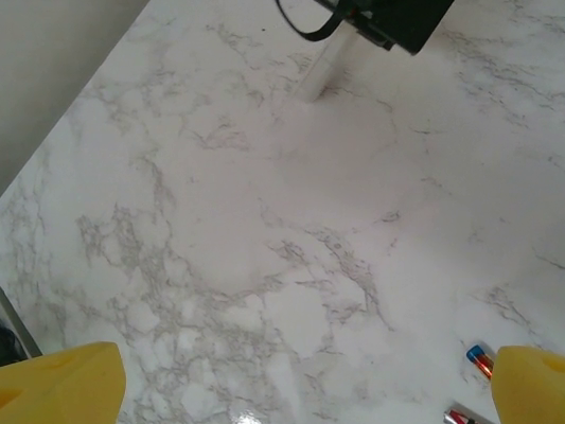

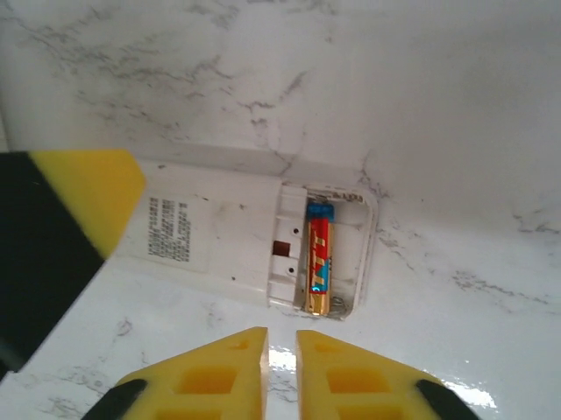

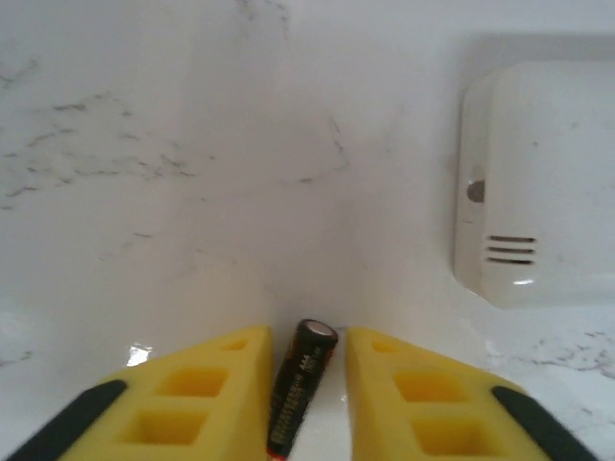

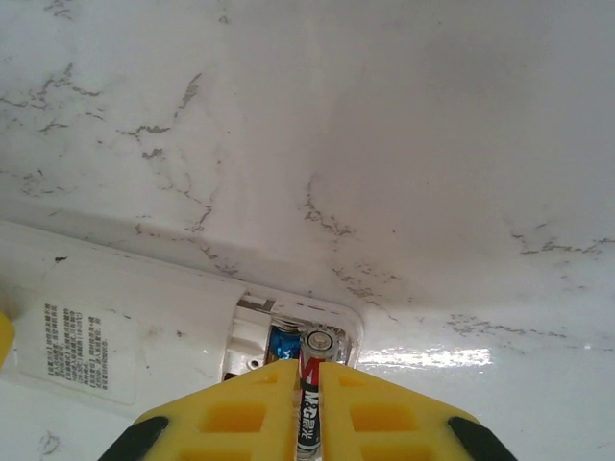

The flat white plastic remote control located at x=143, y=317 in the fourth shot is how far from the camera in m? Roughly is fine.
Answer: About 0.10 m.
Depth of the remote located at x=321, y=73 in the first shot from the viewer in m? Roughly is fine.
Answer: About 0.36 m.
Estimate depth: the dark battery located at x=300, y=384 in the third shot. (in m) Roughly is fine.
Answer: About 0.09 m.
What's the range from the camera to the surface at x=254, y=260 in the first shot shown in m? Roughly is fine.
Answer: About 0.34 m.
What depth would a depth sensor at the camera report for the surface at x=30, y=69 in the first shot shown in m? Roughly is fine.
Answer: About 0.55 m.
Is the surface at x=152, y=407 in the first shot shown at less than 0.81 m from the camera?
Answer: Yes.
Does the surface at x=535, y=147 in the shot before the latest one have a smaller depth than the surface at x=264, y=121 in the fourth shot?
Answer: Yes.
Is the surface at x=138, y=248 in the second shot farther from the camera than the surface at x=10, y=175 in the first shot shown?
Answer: No.
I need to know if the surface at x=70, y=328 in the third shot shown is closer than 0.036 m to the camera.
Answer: No.
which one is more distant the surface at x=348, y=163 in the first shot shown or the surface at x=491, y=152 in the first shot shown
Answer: The surface at x=348, y=163 in the first shot shown.
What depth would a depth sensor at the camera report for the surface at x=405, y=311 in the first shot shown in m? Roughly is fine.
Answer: About 0.27 m.
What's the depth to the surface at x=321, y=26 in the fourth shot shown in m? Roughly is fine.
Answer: About 0.09 m.
